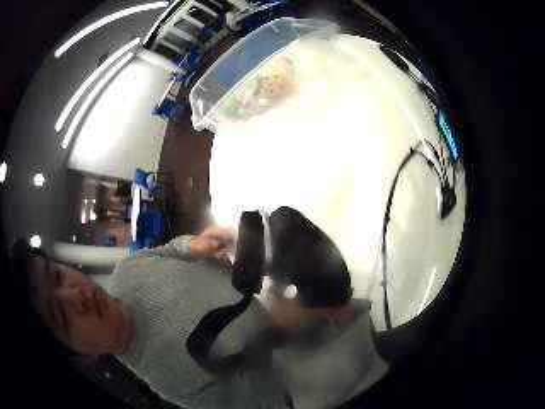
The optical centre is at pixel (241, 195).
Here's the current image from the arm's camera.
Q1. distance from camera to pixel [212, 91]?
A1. about 0.42 metres

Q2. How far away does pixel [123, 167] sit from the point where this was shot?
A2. about 3.04 metres

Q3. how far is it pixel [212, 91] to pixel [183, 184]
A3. about 2.25 metres

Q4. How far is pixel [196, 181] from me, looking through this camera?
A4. about 2.12 metres

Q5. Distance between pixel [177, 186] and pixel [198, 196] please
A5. about 0.82 metres

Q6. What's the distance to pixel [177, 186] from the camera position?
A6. about 2.54 metres

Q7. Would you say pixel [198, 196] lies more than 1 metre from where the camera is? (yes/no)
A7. yes

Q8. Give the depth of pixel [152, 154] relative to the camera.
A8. about 3.62 metres

